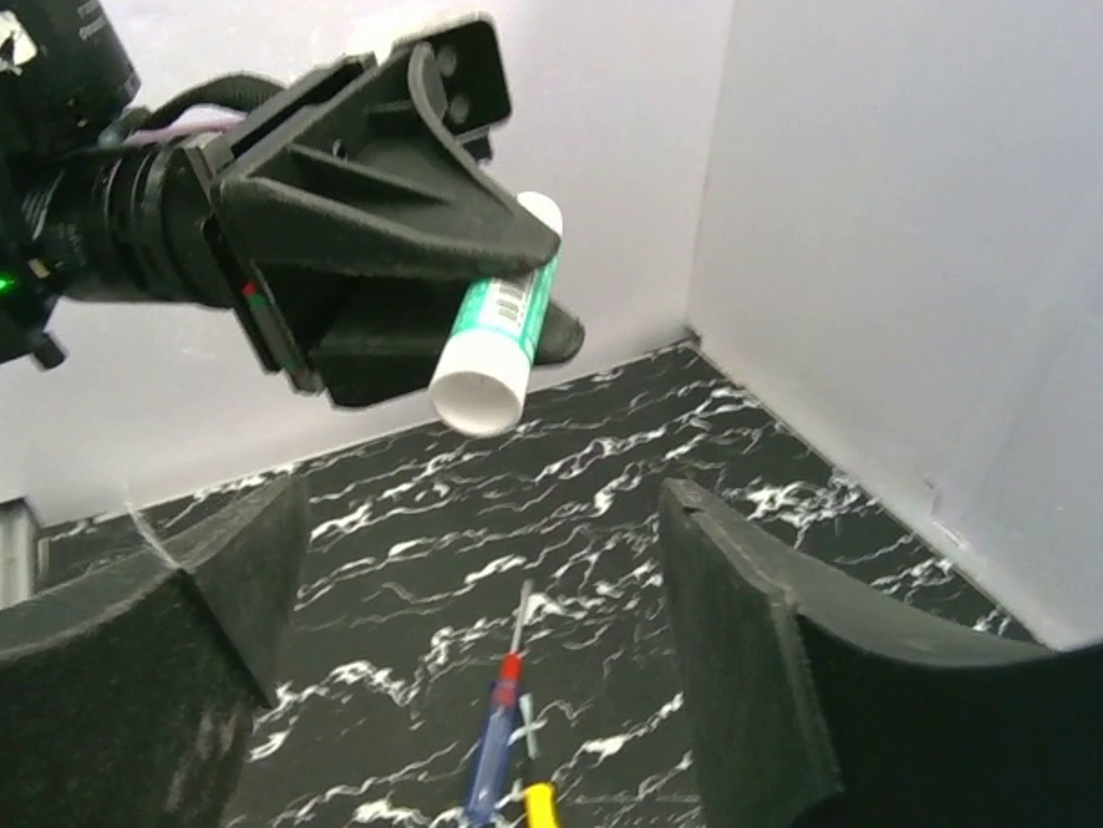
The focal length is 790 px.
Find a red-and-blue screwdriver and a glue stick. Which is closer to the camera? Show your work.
Red-and-blue screwdriver: pixel (489, 772), depth ≈ 50.9 cm
Glue stick: pixel (478, 384), depth ≈ 15.8 cm
Comparison: 15.8 < 50.9
Closer: glue stick
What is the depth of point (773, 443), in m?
0.799
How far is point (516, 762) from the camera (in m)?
0.528
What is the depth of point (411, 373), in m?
0.211
